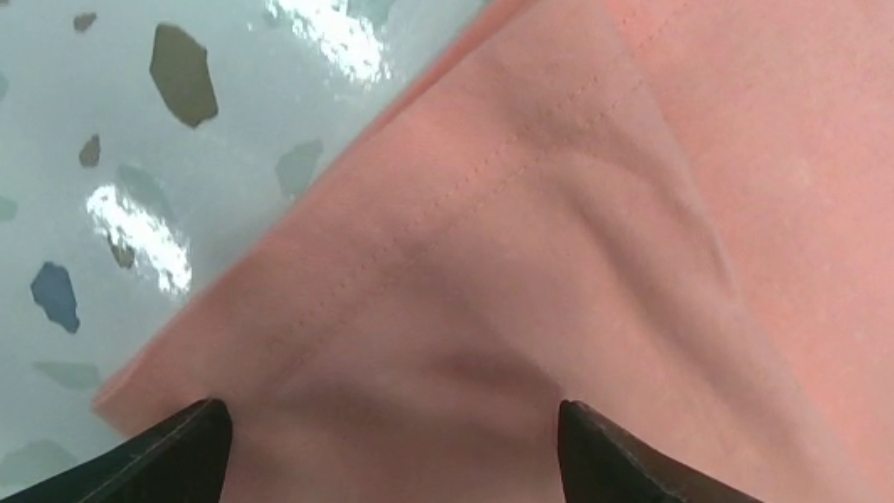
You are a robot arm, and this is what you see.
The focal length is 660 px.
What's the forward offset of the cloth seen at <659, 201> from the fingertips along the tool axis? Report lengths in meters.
About 0.038m
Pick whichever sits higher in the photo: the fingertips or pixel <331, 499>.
The fingertips
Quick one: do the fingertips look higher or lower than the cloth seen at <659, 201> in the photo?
Lower
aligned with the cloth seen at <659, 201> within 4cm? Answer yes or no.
No
